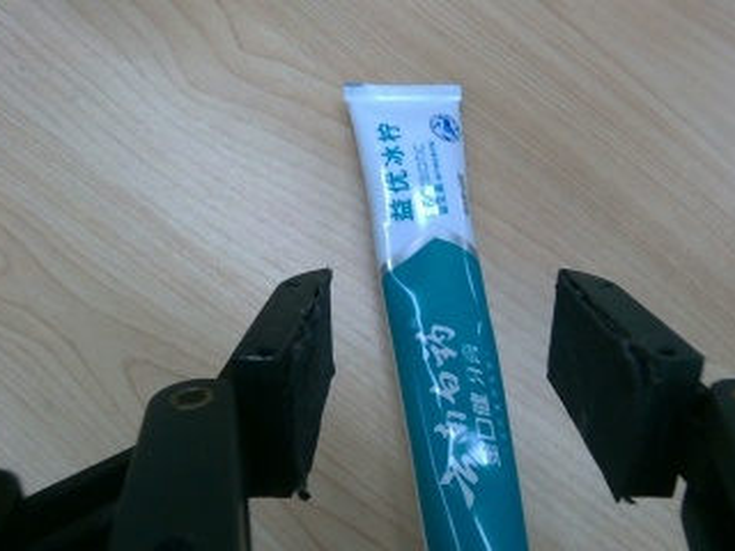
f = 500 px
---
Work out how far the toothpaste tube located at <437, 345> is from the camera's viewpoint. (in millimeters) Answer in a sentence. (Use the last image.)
The distance between the lens and the toothpaste tube located at <437, 345> is 155 millimeters.
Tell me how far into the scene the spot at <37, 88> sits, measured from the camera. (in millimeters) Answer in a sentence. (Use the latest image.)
The distance from the camera to the spot at <37, 88> is 196 millimeters.
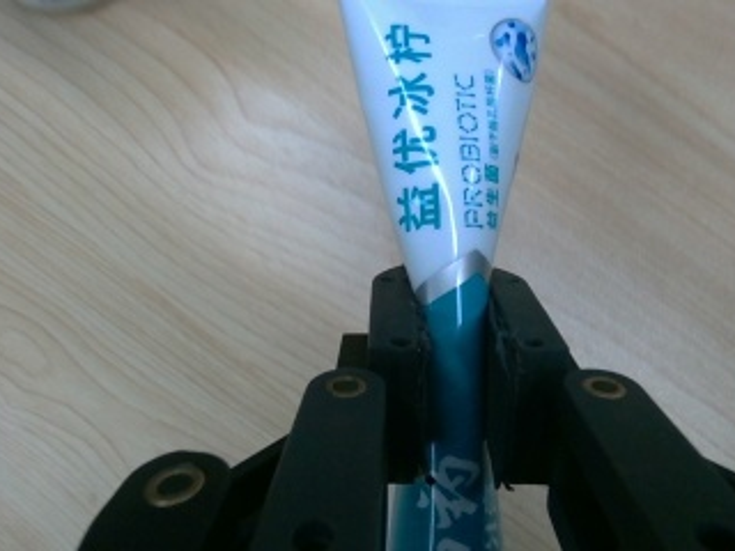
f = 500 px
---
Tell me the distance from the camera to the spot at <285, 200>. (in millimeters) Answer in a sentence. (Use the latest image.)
The camera is separated from the spot at <285, 200> by 189 millimeters.
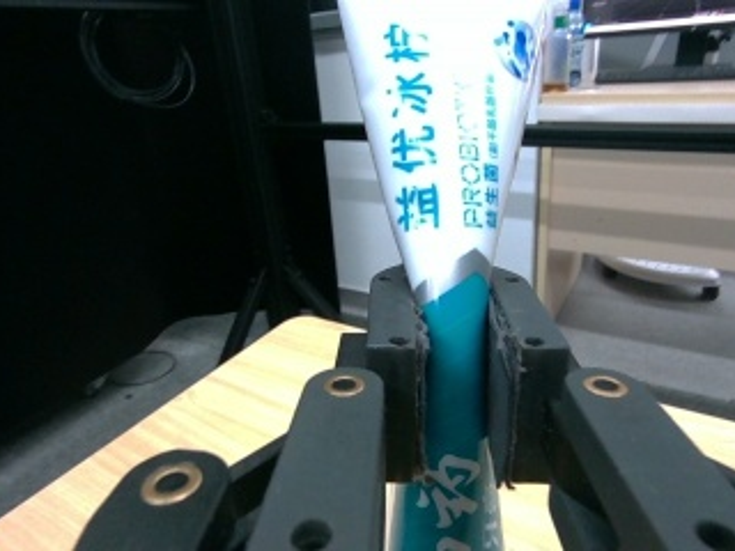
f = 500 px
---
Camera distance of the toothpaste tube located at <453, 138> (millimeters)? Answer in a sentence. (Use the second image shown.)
The toothpaste tube located at <453, 138> lies at roughly 79 millimeters from the camera.
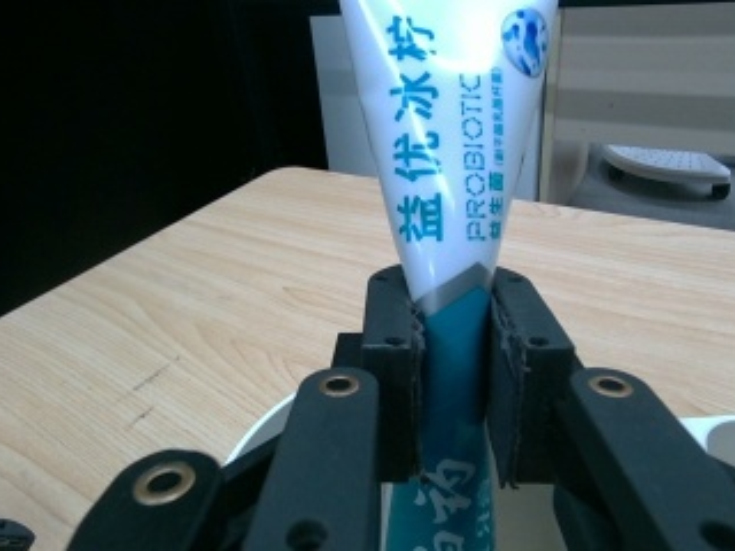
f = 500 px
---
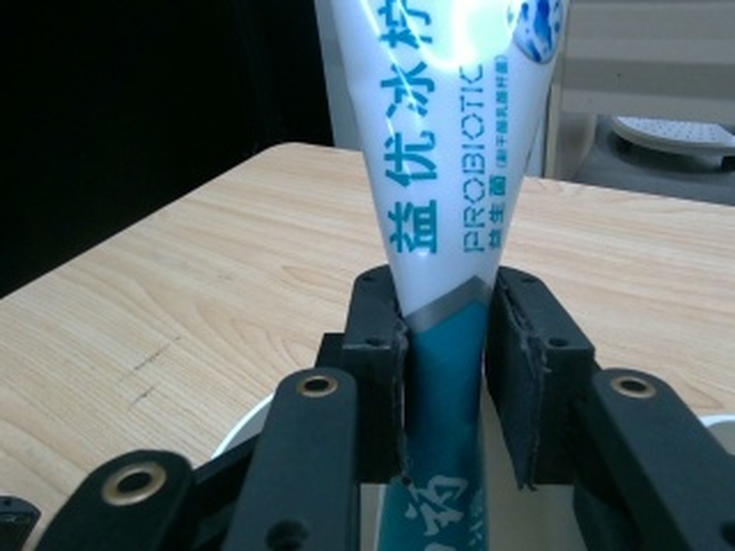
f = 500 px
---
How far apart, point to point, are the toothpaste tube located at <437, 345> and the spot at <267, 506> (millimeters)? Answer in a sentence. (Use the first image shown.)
A straight line from the toothpaste tube located at <437, 345> to the spot at <267, 506> would be 76 millimeters long.
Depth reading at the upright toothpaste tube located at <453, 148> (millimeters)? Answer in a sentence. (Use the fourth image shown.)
In camera coordinates, the upright toothpaste tube located at <453, 148> has a depth of 80 millimeters.
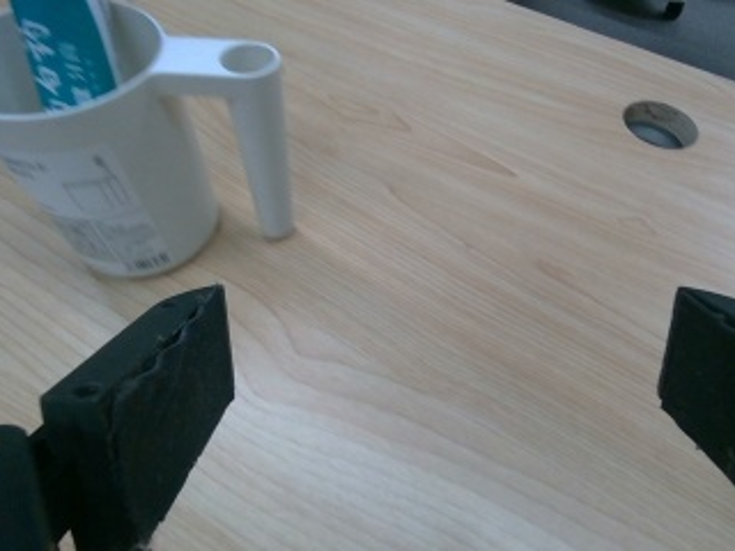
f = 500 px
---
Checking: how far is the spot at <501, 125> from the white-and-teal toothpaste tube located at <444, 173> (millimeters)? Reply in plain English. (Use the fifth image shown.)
Straight-line distance, the spot at <501, 125> to the white-and-teal toothpaste tube located at <444, 173>: 11 millimeters.
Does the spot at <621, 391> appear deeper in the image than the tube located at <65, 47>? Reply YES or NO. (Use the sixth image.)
YES
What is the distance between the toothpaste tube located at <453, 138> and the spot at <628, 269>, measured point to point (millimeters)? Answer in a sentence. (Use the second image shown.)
Measured in 3D, the distance from the toothpaste tube located at <453, 138> to the spot at <628, 269> is 121 millimeters.
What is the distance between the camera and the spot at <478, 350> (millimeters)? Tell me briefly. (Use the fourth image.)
The camera depth at the spot at <478, 350> is 89 millimeters.
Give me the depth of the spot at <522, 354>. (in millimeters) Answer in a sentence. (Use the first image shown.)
The picture puts the spot at <522, 354> at a depth of 178 millimeters.
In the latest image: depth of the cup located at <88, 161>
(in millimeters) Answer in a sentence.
The camera is separated from the cup located at <88, 161> by 182 millimeters.
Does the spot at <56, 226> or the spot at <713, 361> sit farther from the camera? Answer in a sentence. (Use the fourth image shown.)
Of the spot at <56, 226> and the spot at <713, 361>, the one with the larger depth is the spot at <56, 226>.
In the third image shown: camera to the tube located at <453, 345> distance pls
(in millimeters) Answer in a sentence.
The camera sees the tube located at <453, 345> at a depth of 88 millimeters.
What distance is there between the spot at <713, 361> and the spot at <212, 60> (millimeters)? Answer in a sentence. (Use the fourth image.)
Measured point to point, the spot at <713, 361> and the spot at <212, 60> are 1310 millimeters apart.
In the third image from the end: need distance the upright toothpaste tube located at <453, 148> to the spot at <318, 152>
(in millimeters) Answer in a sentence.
A string stretched from the upright toothpaste tube located at <453, 148> to the spot at <318, 152> would measure 1398 millimeters.
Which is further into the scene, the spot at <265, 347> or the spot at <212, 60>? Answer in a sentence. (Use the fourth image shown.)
Of the spot at <265, 347> and the spot at <212, 60>, the one with the larger depth is the spot at <212, 60>.
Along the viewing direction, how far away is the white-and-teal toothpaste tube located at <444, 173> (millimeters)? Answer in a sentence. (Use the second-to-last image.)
The picture puts the white-and-teal toothpaste tube located at <444, 173> at a depth of 77 millimeters.
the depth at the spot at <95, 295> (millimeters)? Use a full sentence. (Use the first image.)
The distance from the camera to the spot at <95, 295> comes out to 178 millimeters.
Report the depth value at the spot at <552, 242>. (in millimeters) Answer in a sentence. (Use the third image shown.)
The spot at <552, 242> has a depth from the camera of 1368 millimeters.
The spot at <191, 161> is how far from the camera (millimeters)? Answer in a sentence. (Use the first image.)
The estimated depth of the spot at <191, 161> from the camera is 191 millimeters.
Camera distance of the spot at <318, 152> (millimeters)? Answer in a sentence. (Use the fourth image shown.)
From the lens, the spot at <318, 152> is about 1431 millimeters away.
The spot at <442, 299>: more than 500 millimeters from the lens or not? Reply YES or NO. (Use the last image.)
NO
